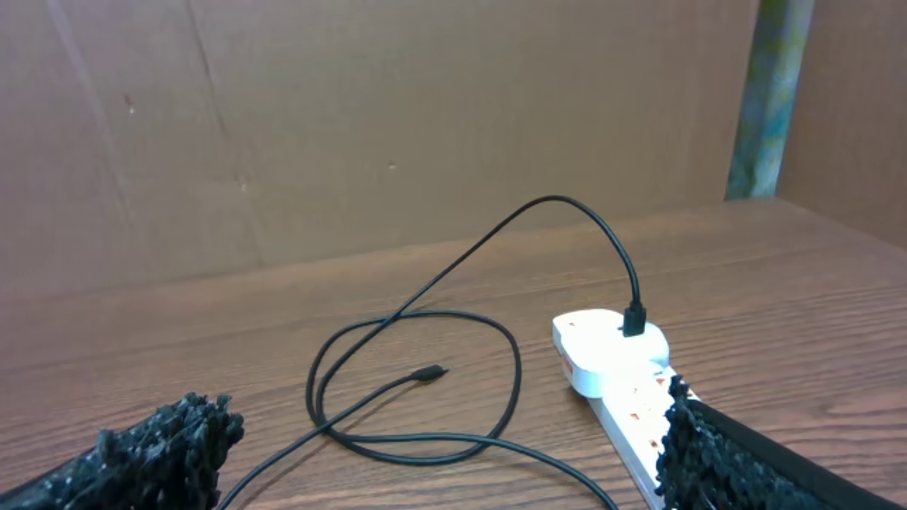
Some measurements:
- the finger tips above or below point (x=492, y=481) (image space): above
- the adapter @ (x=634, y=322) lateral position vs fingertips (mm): 124 right
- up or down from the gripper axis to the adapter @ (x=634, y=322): down
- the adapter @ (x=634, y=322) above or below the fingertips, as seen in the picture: above
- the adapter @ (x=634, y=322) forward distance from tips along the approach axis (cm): 19.3
